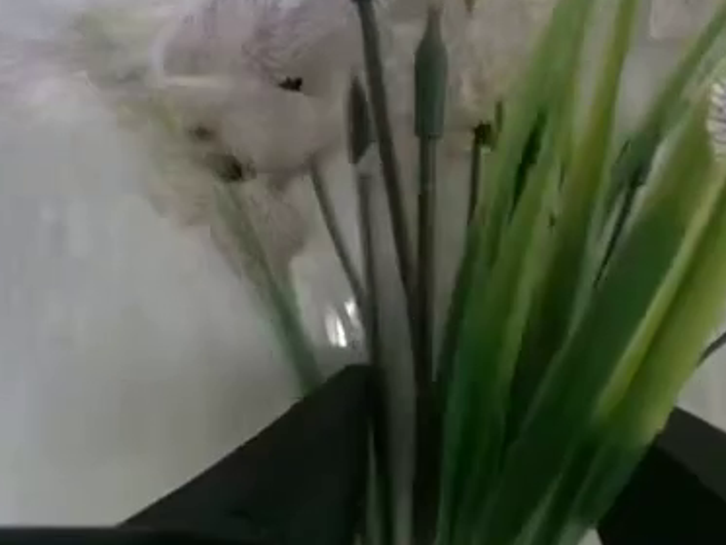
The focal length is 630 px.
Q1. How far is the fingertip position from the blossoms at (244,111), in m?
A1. roughly 0.066 m

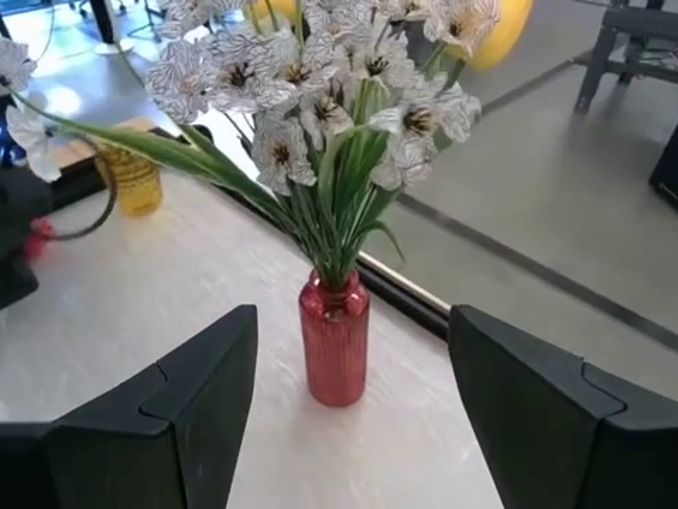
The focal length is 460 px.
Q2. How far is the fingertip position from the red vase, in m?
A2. roughly 0.236 m

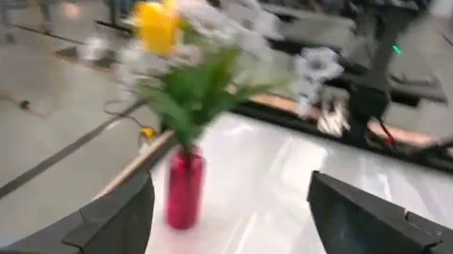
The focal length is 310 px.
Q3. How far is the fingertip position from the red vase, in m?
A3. roughly 0.327 m

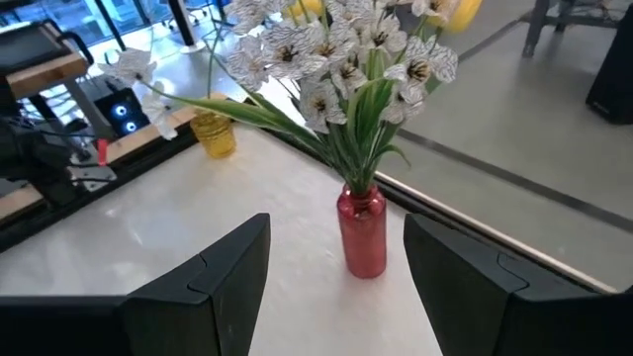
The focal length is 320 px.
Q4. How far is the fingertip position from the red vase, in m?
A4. roughly 0.240 m

